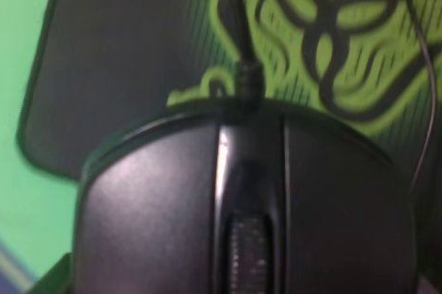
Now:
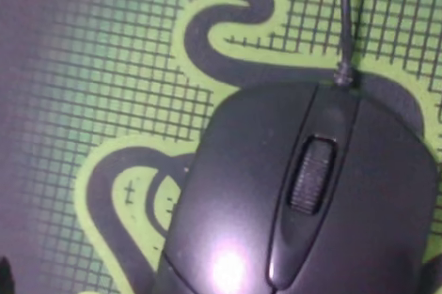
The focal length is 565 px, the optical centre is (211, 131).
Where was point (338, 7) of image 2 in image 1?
out of view
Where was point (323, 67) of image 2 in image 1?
out of view
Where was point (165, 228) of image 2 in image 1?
[268, 26]
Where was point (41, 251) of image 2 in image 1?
[188, 40]
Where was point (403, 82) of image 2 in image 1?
out of view
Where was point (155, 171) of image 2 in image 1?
out of view
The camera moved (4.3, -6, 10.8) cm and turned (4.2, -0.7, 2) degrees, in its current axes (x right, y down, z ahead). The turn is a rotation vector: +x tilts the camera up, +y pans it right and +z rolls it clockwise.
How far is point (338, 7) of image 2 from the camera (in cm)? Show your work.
Same point in image 1: out of view, so can't triangulate
Depth ≈ 15.9 cm
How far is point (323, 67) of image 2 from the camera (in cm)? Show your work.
Same point in image 1: out of view, so can't triangulate
Depth ≈ 15.9 cm
